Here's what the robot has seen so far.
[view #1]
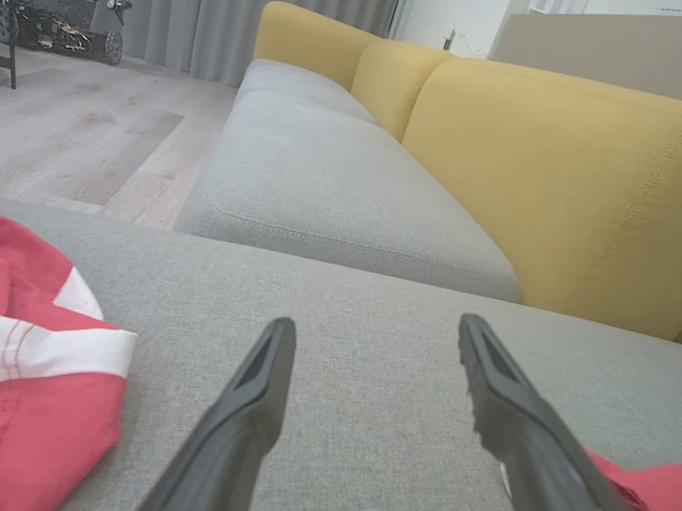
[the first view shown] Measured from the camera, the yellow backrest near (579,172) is sixty-nine centimetres away.
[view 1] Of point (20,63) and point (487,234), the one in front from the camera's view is point (487,234).
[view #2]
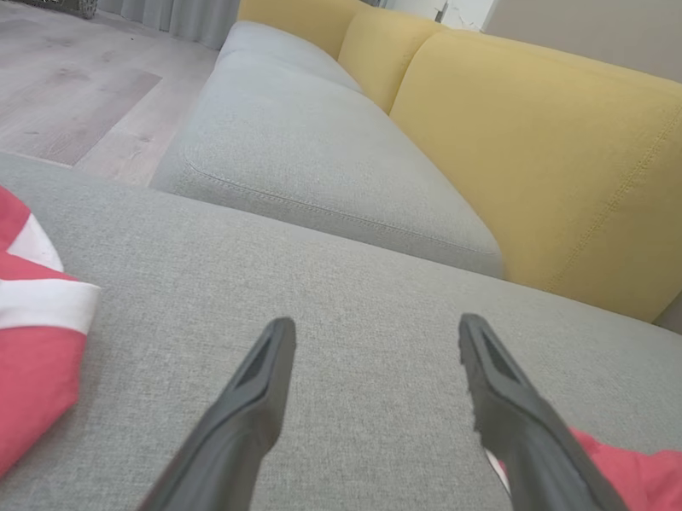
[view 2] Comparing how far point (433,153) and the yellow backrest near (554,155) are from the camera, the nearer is the yellow backrest near (554,155).
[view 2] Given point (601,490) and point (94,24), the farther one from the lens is point (94,24).
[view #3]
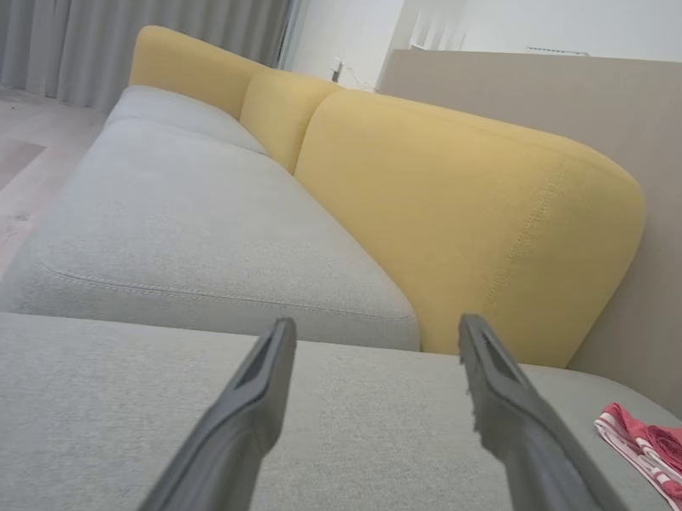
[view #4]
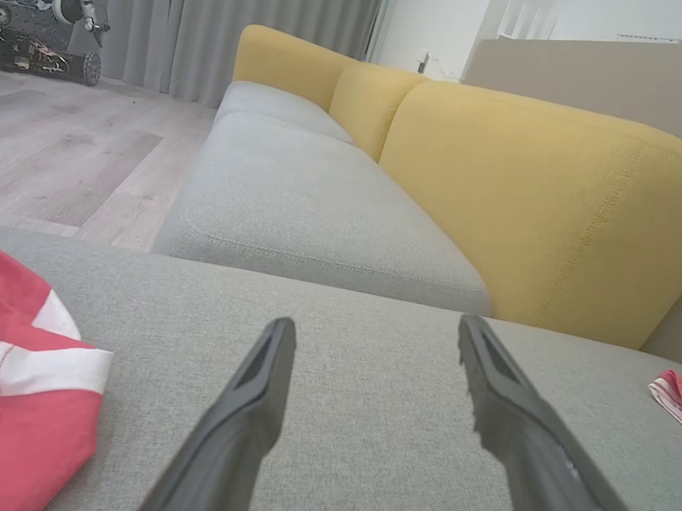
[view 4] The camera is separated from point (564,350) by forty-eight centimetres.
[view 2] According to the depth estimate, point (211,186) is fifty-five centimetres from the camera.
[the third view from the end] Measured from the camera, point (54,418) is sixteen centimetres away.
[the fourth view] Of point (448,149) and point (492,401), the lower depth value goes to point (492,401).
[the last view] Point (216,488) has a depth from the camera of six centimetres.
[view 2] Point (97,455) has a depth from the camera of sixteen centimetres.
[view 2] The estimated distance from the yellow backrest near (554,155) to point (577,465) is seventy-seven centimetres.
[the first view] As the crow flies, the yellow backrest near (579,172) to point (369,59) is one hundred ninety-four centimetres.
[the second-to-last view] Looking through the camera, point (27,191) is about one hundred forty-five centimetres away.
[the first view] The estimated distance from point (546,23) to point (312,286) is one hundred fifty-two centimetres.
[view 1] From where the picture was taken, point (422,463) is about twenty-three centimetres away.
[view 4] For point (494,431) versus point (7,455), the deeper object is point (7,455).
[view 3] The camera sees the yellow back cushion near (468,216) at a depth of sixty-nine centimetres.
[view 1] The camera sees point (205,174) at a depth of sixty-nine centimetres.
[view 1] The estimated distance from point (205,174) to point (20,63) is two hundred twenty-five centimetres.
